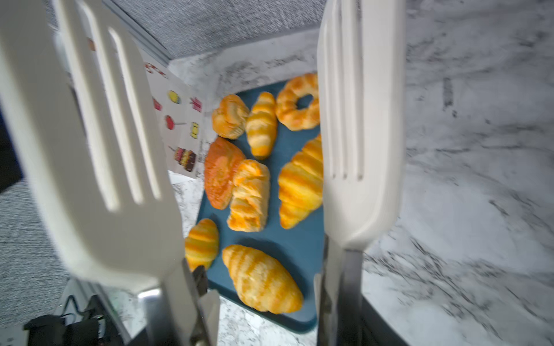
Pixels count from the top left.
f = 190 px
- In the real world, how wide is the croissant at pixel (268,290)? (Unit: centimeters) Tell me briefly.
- The estimated width of the croissant at pixel (268,290) is 7.1 centimeters.
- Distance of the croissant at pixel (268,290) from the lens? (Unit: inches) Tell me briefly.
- From where the picture was taken, the croissant at pixel (268,290) is about 10.1 inches away.
